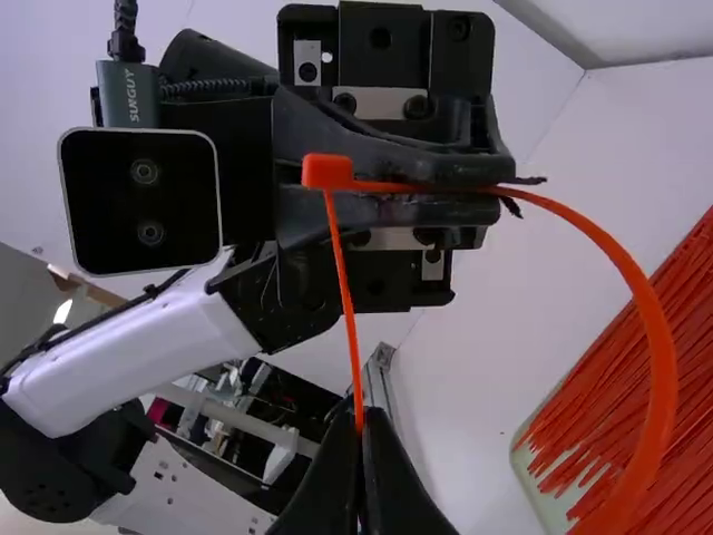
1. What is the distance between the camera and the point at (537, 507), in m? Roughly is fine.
Maybe 0.43 metres.
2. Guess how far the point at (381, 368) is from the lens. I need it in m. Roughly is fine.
0.87 metres, roughly.
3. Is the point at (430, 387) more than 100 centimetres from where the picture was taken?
No.
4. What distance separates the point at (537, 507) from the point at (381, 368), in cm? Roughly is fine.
approx 46 centimetres
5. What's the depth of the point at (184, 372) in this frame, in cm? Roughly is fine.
28 centimetres, roughly.
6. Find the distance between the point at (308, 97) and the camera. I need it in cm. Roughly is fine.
About 12 centimetres.
